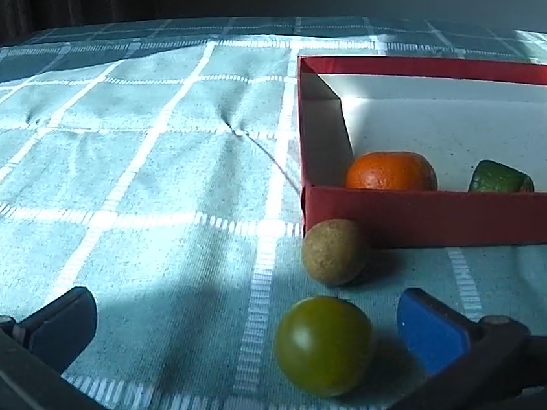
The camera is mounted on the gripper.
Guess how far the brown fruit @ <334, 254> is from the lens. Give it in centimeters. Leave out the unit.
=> 18.9
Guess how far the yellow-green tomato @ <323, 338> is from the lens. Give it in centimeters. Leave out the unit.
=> 14.4
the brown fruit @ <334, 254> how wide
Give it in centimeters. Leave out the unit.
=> 2.7
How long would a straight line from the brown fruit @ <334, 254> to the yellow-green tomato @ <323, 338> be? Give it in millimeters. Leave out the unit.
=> 51
